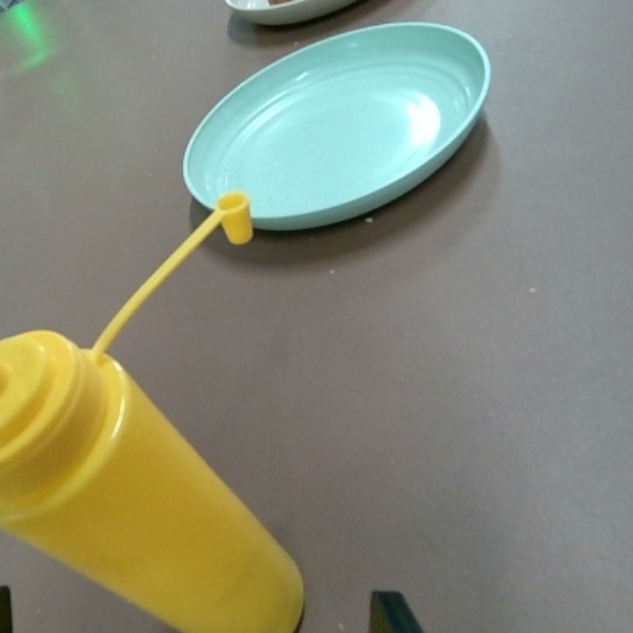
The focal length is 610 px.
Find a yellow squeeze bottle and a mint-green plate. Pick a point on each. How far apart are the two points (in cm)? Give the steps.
Yellow squeeze bottle: at (60, 450), depth: about 12.5 cm
Mint-green plate: at (354, 117), depth: about 40.6 cm
Gap in the image plane: about 22.2 cm
Depth gap = 40.6 - 12.5 = 28.1 cm
Straight-line distance = sqrt(gap in the image plane^2 + depth gap^2) = sqrt(22.2^2 + 28.1^2) = 35.8 cm
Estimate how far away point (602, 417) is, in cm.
23.1
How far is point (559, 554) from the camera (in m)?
0.209
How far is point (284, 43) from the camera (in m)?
0.528
